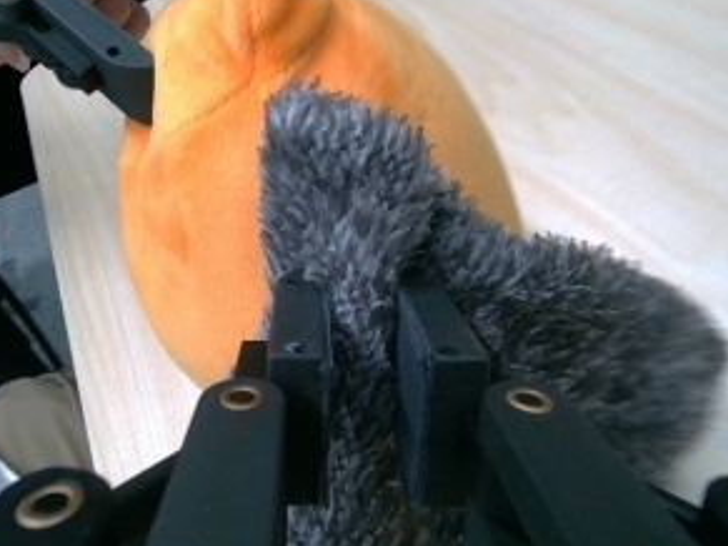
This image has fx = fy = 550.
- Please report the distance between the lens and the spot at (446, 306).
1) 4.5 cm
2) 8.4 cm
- 2
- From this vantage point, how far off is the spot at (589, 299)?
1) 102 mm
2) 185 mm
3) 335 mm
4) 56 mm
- 1
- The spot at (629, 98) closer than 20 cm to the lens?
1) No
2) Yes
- 1
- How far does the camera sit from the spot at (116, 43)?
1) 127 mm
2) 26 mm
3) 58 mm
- 1
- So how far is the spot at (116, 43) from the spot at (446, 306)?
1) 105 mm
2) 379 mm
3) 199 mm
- 1
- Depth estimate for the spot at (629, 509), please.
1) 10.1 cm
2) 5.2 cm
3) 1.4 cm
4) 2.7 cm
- 2
